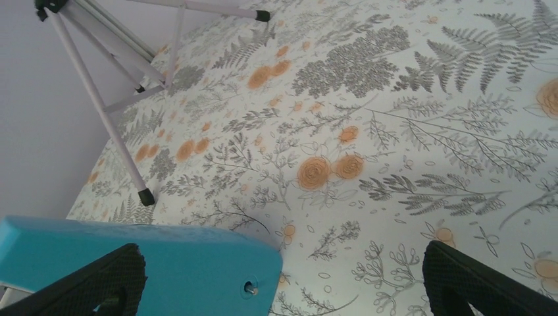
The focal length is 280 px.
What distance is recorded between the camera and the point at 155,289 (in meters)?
0.190

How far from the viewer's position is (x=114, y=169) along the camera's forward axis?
59.9cm

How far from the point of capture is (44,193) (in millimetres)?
627

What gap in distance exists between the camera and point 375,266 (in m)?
0.226

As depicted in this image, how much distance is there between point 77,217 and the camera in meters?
0.584

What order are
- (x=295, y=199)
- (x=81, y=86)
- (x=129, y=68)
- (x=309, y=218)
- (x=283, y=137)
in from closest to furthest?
1. (x=309, y=218)
2. (x=295, y=199)
3. (x=283, y=137)
4. (x=81, y=86)
5. (x=129, y=68)

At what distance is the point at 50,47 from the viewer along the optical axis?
656 mm

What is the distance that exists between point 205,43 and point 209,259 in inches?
22.24

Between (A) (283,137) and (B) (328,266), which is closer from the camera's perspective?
(B) (328,266)

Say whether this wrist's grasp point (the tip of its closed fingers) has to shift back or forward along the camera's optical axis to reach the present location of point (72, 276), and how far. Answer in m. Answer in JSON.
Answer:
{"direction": "back", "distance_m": 0.024}

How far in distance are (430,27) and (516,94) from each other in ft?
0.413

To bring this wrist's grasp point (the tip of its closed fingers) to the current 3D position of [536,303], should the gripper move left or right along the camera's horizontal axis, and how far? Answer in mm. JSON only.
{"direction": "right", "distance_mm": 50}

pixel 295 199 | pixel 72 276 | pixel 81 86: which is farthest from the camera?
pixel 81 86

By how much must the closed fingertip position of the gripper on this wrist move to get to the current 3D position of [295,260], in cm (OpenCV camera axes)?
(1.2, 6.1, 17.3)

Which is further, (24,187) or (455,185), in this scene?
(24,187)

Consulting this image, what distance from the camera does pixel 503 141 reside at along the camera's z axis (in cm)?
21.7

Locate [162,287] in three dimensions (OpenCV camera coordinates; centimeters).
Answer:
(-8.2, 8.8, 19.4)

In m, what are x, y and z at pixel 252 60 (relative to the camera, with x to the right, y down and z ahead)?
(-0.049, -0.173, 0.491)

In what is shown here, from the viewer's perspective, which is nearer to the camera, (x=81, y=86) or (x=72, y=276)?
(x=72, y=276)

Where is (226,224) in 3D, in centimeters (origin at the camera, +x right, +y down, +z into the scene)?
(-6.4, 7.7, 34.0)

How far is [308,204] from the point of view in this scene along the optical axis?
28.9 centimetres

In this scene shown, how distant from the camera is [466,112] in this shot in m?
0.244

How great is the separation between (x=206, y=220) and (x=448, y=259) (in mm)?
321

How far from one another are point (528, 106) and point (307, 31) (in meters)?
0.310

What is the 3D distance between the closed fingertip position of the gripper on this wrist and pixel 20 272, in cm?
14.4

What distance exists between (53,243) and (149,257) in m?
0.054

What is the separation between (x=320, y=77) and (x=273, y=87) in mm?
79
